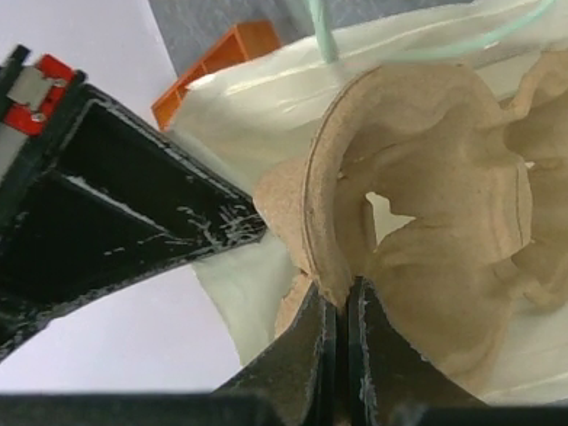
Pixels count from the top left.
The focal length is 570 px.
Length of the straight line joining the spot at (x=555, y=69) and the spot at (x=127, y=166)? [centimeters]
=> 15.0 centimeters.
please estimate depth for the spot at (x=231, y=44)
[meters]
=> 0.666 meters.
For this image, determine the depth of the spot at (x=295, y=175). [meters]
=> 0.144 meters.
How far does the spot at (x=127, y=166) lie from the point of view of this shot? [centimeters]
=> 17.7 centimeters.
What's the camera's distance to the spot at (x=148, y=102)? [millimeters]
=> 840 millimeters.
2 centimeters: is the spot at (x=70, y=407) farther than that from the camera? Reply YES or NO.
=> YES.
